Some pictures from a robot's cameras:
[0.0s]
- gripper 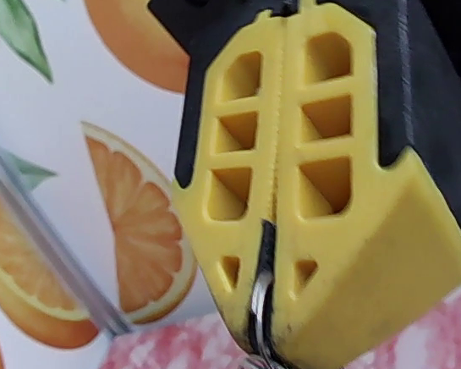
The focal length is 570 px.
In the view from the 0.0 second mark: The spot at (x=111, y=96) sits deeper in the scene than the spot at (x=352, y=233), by 64.3 cm.
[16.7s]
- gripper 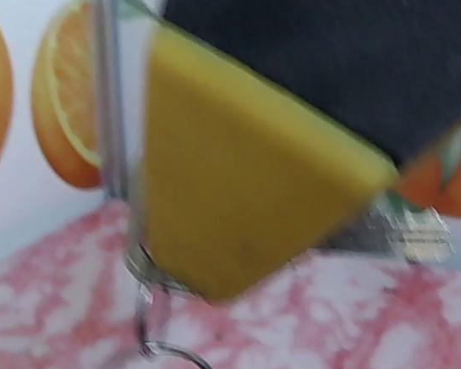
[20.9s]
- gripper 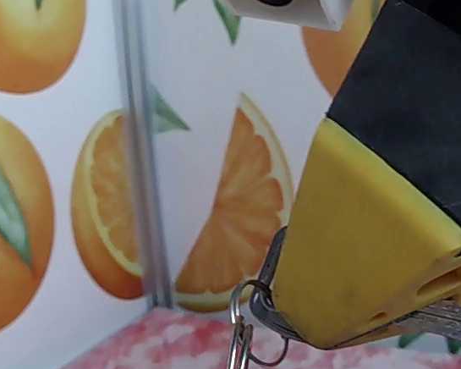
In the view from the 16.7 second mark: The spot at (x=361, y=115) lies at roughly 6.5 cm from the camera.
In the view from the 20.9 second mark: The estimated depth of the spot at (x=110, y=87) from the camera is 80.5 cm.
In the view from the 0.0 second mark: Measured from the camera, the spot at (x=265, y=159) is 10.1 cm away.
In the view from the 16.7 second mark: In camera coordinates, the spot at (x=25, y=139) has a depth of 72.7 cm.
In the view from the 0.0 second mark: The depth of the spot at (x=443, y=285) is 9.8 cm.
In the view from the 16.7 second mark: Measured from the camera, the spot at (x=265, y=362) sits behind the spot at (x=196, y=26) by 44.9 cm.
